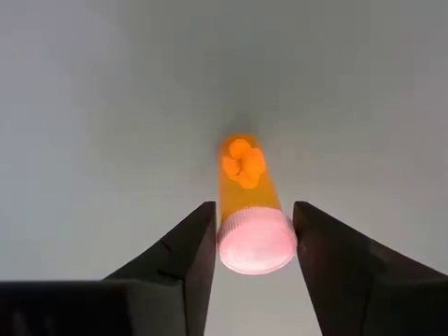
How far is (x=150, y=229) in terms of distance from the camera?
0.562ft

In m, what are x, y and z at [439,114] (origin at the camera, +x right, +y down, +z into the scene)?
(0.100, -0.025, 0.136)

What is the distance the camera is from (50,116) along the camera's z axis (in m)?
0.150

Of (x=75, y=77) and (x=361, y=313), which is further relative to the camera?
(x=75, y=77)

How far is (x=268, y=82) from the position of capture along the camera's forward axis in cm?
13.6

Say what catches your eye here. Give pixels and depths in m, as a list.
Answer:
- small orange pill bottle (245, 182): 0.114 m

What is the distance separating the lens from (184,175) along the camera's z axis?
15.7cm

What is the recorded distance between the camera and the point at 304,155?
0.148 meters

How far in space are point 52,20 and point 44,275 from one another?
0.147 meters

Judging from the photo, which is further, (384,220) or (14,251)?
(14,251)

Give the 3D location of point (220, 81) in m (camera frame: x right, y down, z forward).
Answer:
(-0.001, -0.039, 0.138)

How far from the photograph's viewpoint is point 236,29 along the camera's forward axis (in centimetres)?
12.9

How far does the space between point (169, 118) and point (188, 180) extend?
33 millimetres

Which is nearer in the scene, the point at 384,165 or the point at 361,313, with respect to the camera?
the point at 361,313

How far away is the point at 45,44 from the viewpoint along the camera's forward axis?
138 mm

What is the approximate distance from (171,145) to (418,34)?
0.397 feet

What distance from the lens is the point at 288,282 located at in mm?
179

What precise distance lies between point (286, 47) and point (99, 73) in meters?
0.086
